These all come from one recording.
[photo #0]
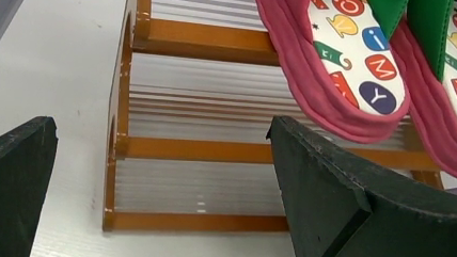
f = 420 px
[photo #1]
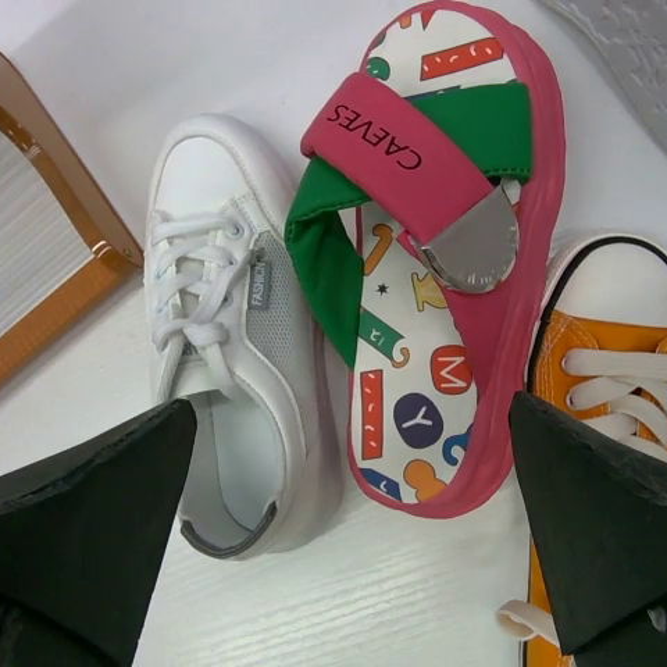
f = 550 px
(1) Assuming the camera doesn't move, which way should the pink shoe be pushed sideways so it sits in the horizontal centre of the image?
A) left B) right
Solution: A) left
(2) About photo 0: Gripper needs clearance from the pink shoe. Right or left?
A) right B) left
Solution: B) left
